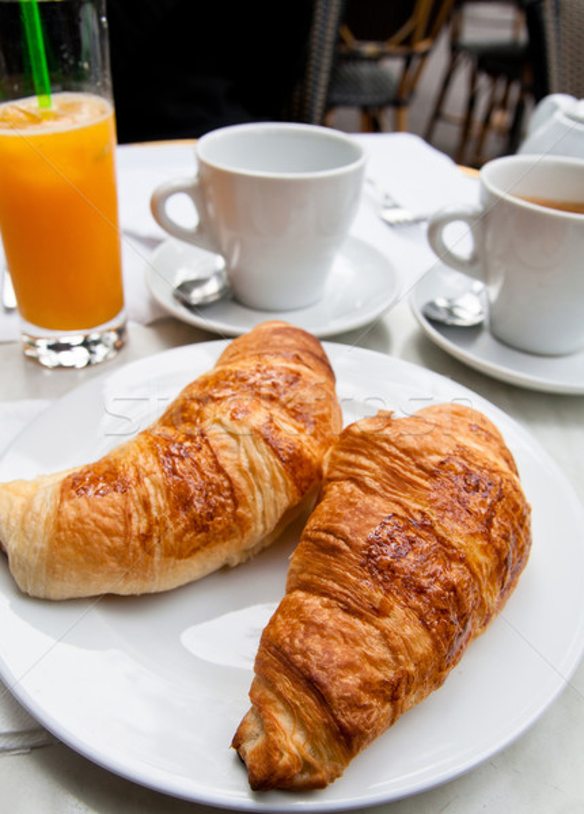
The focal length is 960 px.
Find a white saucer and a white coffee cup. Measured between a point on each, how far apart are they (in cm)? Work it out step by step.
White saucer: at (325, 318), depth ≈ 51.4 cm
White coffee cup: at (270, 206), depth ≈ 48.3 cm
Difference in the image plane ≈ 6.0 cm
Depth difference = 51.4 − 48.3 = 3.1 cm
Straight-line distance = √(difference in the image plane² + depth difference²) = √(6.0² + 3.1²) = 6.8 cm
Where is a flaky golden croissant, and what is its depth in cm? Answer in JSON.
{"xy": [383, 589], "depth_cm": 34.0}
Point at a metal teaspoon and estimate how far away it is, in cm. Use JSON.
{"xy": [458, 308], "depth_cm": 52.4}
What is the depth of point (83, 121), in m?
0.448
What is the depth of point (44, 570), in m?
0.357
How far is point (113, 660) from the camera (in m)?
0.345
